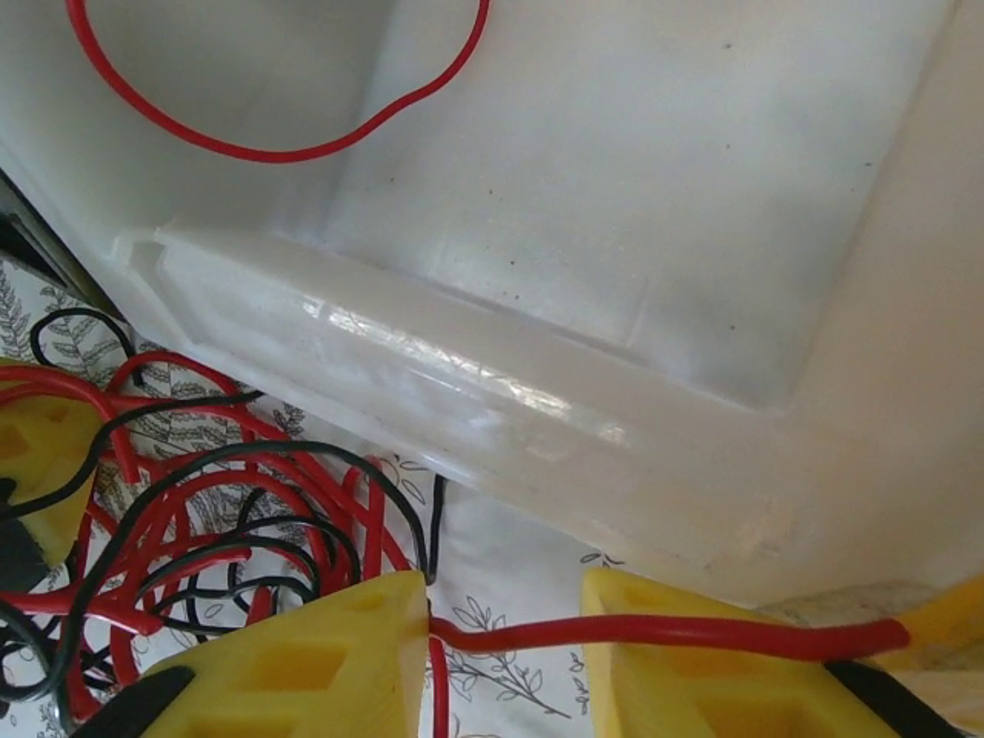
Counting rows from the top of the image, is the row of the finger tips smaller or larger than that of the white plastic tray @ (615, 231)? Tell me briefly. The row number is larger for the finger tips.
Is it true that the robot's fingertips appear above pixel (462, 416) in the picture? No.
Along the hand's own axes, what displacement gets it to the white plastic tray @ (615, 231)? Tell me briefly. Shift 2.1 centimeters right, 4.8 centimeters up and 4.2 centimeters forward.
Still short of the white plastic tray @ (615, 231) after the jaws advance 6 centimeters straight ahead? no
